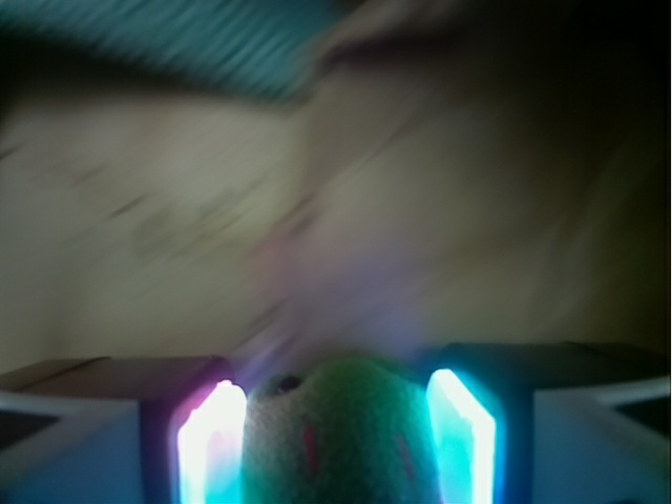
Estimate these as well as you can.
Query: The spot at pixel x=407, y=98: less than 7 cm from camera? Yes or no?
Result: No
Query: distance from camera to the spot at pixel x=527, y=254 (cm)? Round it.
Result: Approx. 9 cm
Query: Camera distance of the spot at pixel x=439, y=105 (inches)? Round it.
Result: Approx. 4 in
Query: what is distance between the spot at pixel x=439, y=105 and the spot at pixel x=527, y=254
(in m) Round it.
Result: Approx. 0.05 m
